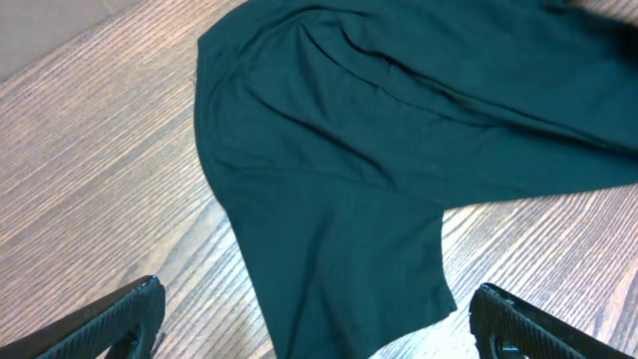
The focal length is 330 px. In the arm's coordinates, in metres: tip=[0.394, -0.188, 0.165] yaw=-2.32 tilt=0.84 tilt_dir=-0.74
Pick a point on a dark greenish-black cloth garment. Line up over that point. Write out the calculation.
Dark greenish-black cloth garment: pixel (393, 110)
Spot straight below the gripper: (321, 304)
Gap right in the image ≈ 0.069 m
Gap up in the image ≈ 0.177 m
Image right, in the arm's axes = (cos(yaw), sin(yaw)) = (cos(-2.32), sin(-2.32)) = (-0.681, -0.732)
Image up, in the arm's axes = (-sin(yaw), cos(yaw)) = (0.732, -0.681)
Move = gap right * image right + gap up * image up = 0.069 * (-0.681, -0.732) + 0.177 * (0.732, -0.681) = (0.083, -0.171) m
New position = tip + move = (0.394, -0.188) + (0.083, -0.171) = (0.477, -0.359) m
Distance to move = sqrt(0.083^2 + (-0.171)^2) = 0.190 m
Lined up to begin with (within 0.02 m)? 0.190 >= 0.02, so no
